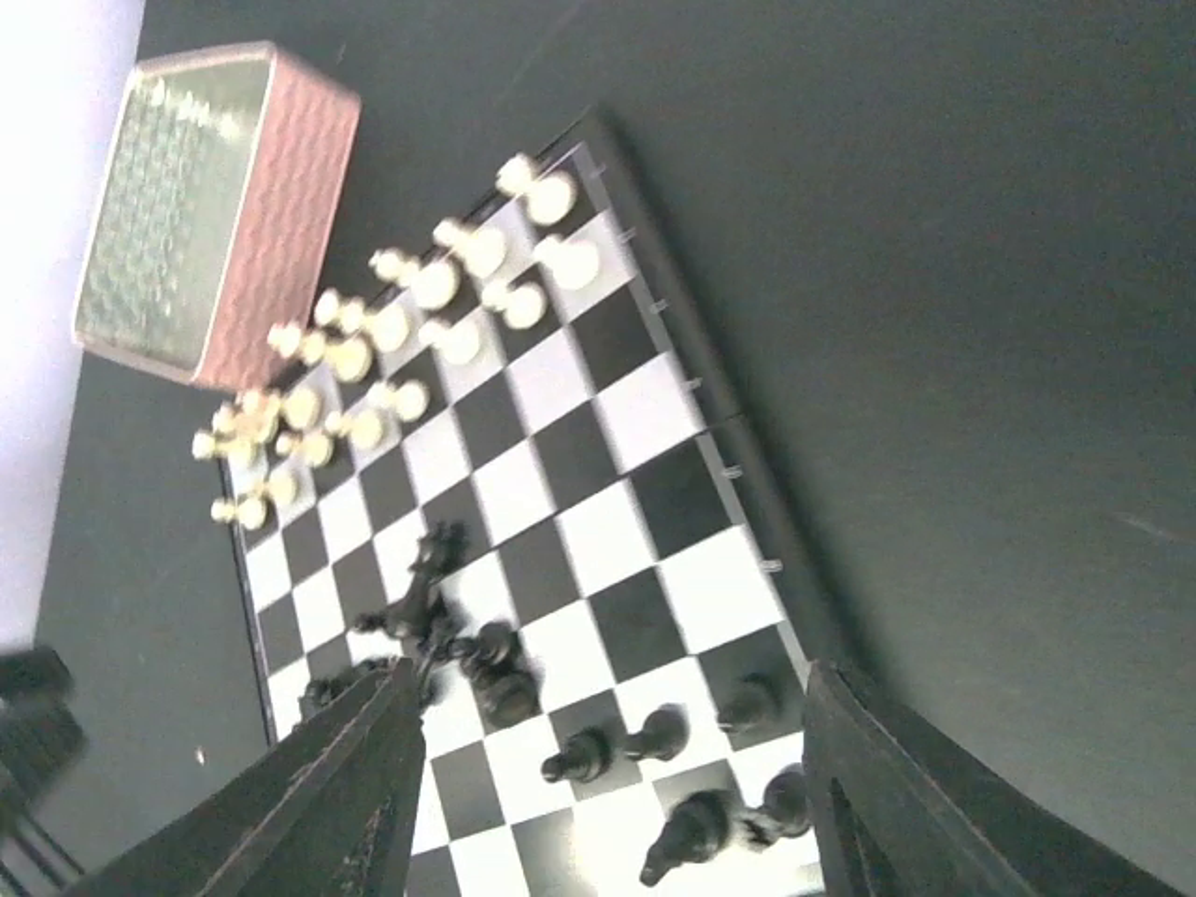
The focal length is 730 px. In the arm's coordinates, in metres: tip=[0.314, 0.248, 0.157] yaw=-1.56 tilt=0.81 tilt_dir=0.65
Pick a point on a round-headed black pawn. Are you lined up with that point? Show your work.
Round-headed black pawn: at (583, 761)
Where the gripper would land, going straight down: (873, 629)
Offset right in the picture: about -0.089 m
Offset up in the picture: about -0.044 m
Picture right, in the arm's axes = (cos(yaw), sin(yaw)) = (cos(-1.56), sin(-1.56)) = (0.011, -1.000)
Picture up, in the arm's axes = (-sin(yaw), cos(yaw)) = (1.000, 0.011)
Move = offset right * picture right + offset up * picture up = -0.089 * (0.011, -1.000) + (-0.044) * (1.000, 0.011) = (-0.045, 0.089) m
Goal = tip + move = (0.314, 0.248) + (-0.045, 0.089) = (0.269, 0.337) m
Length of the move = sqrt((-0.045)^2 + 0.089^2) = 0.100 m
Lined up (within 0.02 m)? 0.100 >= 0.02, so no
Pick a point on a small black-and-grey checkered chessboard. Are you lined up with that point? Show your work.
Small black-and-grey checkered chessboard: at (580, 449)
Where the gripper would land, going straight down: (873, 629)
Offset right in the picture: about -0.095 m
Offset up in the picture: about 0.062 m
Picture right, in the arm's axes = (cos(yaw), sin(yaw)) = (cos(-1.56), sin(-1.56)) = (0.011, -1.000)
Picture up, in the arm's axes = (-sin(yaw), cos(yaw)) = (1.000, 0.011)
Move = offset right * picture right + offset up * picture up = -0.095 * (0.011, -1.000) + 0.062 * (1.000, 0.011) = (0.061, 0.096) m
Goal = tip + move = (0.314, 0.248) + (0.061, 0.096) = (0.375, 0.344) m
Length of the move = sqrt(0.061^2 + 0.096^2) = 0.114 m
Lined up (within 0.02 m)? 0.114 >= 0.02, so no
